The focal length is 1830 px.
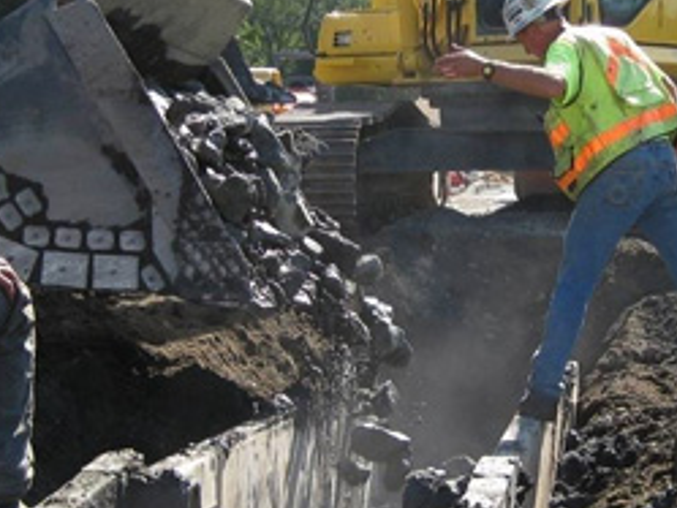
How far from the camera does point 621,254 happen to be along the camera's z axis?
12.9m

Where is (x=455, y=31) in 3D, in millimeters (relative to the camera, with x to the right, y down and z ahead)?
(956, -1823, 14950)

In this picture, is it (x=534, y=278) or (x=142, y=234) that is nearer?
(x=142, y=234)

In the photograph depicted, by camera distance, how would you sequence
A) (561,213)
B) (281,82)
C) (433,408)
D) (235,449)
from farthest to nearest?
(281,82)
(561,213)
(433,408)
(235,449)

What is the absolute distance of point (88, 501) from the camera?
5.22 m

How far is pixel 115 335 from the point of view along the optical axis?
7959 millimetres

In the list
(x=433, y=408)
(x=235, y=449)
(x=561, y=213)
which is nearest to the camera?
(x=235, y=449)

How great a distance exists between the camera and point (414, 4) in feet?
49.4

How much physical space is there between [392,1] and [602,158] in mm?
8845

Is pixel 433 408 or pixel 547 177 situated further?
pixel 547 177

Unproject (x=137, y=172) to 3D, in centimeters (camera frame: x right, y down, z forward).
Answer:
(-76, -31, 694)

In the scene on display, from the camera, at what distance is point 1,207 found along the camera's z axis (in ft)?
22.9

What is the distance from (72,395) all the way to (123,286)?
0.93 metres

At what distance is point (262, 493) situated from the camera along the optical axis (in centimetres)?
697

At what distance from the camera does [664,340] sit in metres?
10.9

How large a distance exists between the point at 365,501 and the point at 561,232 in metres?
4.75

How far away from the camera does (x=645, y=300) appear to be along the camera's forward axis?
39.6 feet

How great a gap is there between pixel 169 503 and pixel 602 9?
943 cm

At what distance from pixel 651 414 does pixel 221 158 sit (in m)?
2.73

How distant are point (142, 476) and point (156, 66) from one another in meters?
2.53

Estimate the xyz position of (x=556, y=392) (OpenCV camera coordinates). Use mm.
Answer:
(849, 541, 7152)

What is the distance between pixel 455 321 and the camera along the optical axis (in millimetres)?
12511
